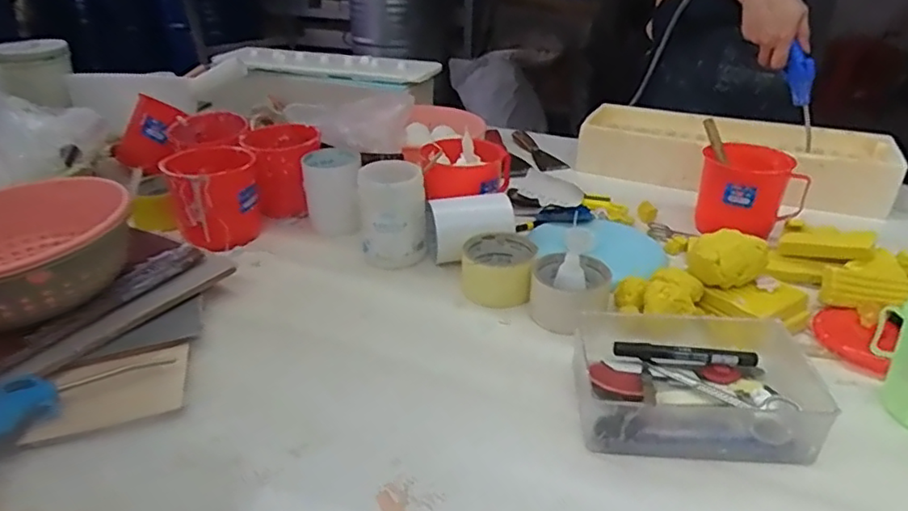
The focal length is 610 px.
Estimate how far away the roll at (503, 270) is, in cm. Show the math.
Edge pixels: (461, 258), (536, 258)
True size ≈ 9.0 cm
Size in pixels = 536 - 461 = 75 px
Depth = focal length × true size / size in pixels = 610 × 9.0 / 75 = 73.2 cm
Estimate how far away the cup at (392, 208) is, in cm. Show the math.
Edge pixels: (388, 160), (396, 269)
True size ≈ 14.0 cm
Size in pixels = √((396 - 388)² + (269 - 160)²) = 109 px
Depth = focal length × true size / size in pixels = 610 × 14.0 / 109 = 78.3 cm
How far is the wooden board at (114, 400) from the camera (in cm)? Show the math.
Edge pixels: (18, 440), (184, 400)
True size ≈ 16.1 cm
Size in pixels = √((184 - 18)² + (440 - 400)²) = 171 px
Depth = focal length × true size / size in pixels = 610 × 16.1 / 171 = 57.4 cm
